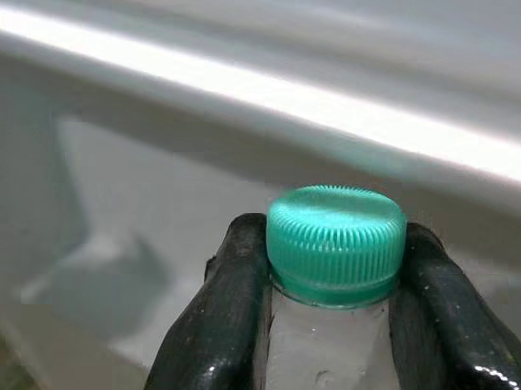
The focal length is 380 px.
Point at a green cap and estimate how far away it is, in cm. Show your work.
Pixel: (334, 238)
Edge pixels: (266, 241), (403, 252)
Size in pixels = √((403 - 266)² + (252 - 241)²) = 137 px
Actual size ≈ 2.8 cm
Distance = focal length × actual size / size in pixels = 380 × 2.8 / 137 = 7.8 cm
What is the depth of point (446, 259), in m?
0.078
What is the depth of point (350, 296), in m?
0.076
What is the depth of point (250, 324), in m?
0.061
